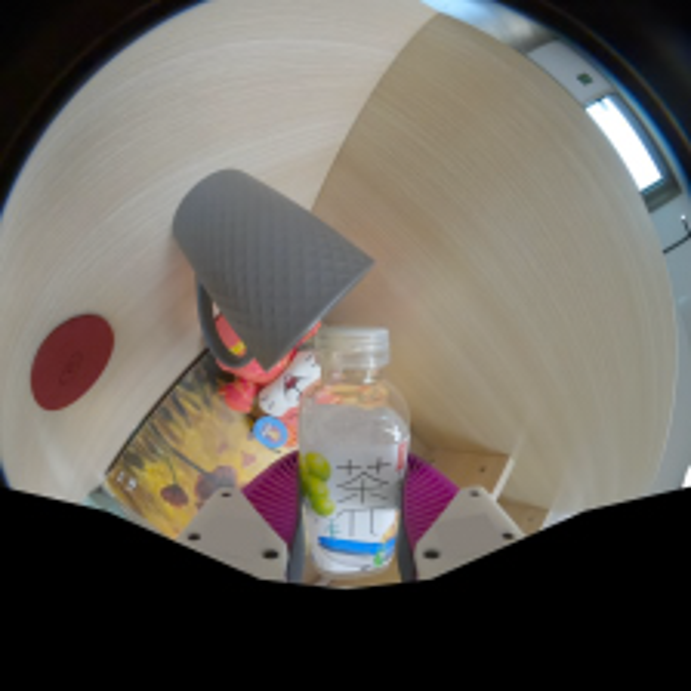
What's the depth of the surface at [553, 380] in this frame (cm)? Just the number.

23.1

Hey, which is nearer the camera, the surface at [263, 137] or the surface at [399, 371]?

surface at [263, 137]

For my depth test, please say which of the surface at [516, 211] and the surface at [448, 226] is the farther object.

surface at [448, 226]

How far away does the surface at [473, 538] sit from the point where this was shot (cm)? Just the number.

6.4

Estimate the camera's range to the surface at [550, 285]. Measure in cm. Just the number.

17.3

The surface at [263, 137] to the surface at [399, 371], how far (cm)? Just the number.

38.7

